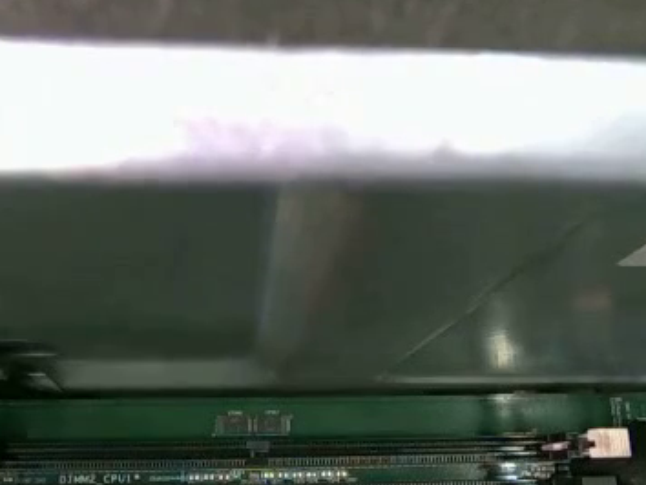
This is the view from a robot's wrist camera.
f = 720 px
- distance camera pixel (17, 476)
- 0.155 meters, roughly.
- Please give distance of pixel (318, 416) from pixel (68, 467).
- Straight line: 0.058 meters.
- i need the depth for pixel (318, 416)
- 0.166 meters from the camera.
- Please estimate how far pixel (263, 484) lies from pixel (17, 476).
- My estimate is 0.055 meters.
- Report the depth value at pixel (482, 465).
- About 0.168 meters.
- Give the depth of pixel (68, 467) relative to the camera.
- Somewhere near 0.158 meters.
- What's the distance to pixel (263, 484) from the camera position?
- Looks like 0.161 meters.
